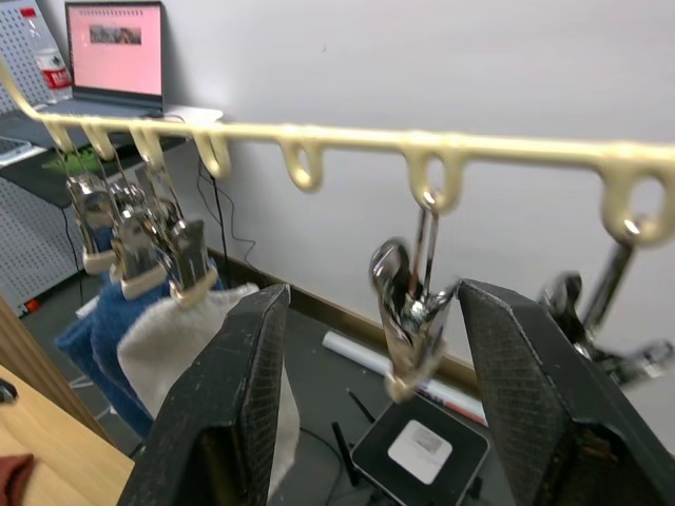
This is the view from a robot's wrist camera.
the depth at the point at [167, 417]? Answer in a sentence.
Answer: From where the picture was taken, the point at [167, 417] is about 6.1 centimeters away.
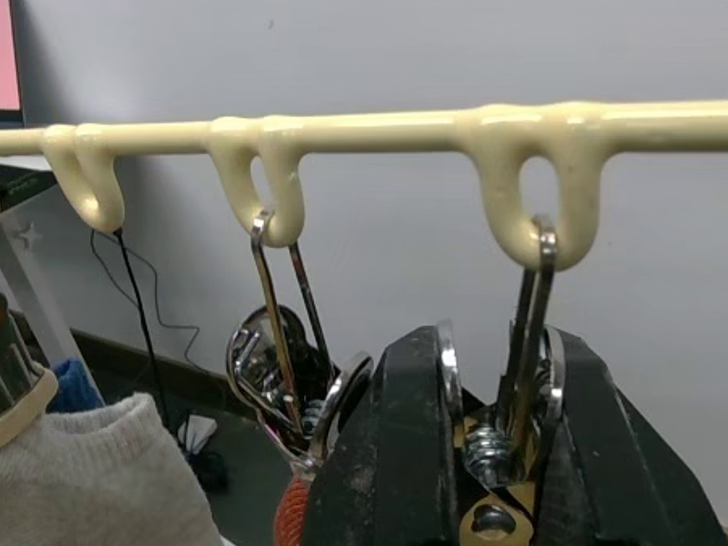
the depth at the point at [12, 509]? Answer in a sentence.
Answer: From where the picture was taken, the point at [12, 509] is about 16.5 centimeters away.
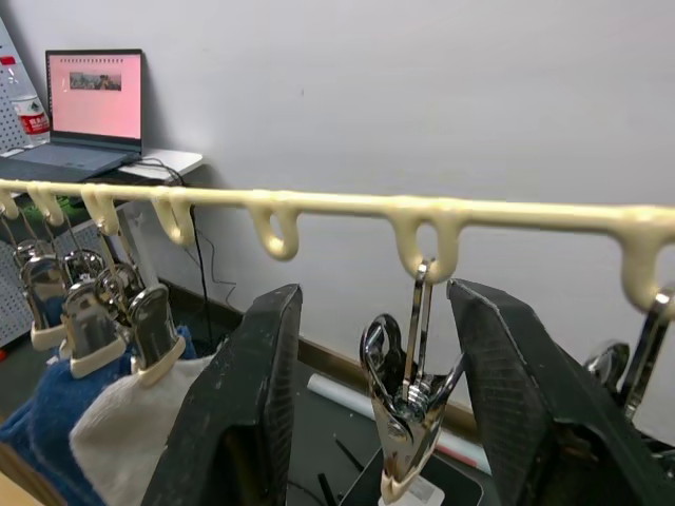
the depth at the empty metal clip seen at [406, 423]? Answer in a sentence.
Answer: From where the picture was taken, the empty metal clip seen at [406, 423] is about 9.8 centimeters away.
